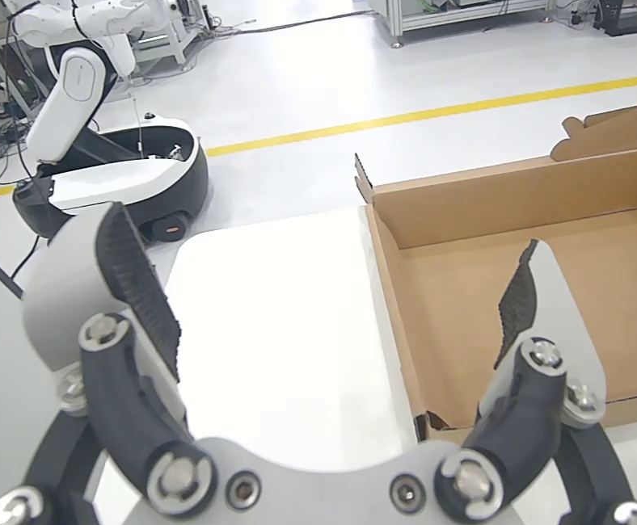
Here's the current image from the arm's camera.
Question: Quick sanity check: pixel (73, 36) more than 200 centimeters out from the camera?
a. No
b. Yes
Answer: a.

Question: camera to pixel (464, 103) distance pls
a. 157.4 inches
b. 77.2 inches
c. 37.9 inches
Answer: b.

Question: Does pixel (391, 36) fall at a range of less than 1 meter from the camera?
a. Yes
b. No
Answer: b.

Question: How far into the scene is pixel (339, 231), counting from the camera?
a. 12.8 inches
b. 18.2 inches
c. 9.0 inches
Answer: b.

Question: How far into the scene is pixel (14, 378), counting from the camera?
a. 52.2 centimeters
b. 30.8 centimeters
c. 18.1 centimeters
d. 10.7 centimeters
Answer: a.

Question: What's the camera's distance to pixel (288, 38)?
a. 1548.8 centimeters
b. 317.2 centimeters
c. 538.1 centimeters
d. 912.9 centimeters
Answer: b.

